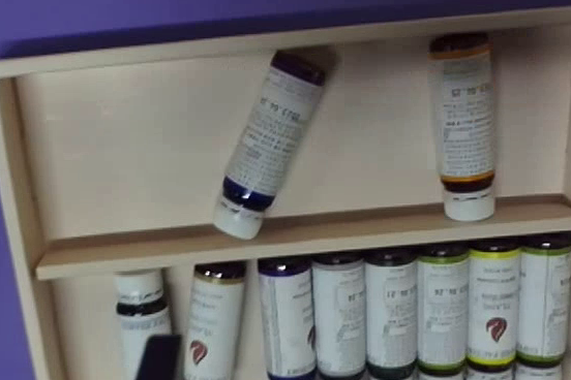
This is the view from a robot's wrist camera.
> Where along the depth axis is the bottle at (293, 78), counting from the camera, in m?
Depth: 0.31 m.
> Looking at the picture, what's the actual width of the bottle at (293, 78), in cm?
2 cm
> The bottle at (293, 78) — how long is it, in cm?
That's around 8 cm.
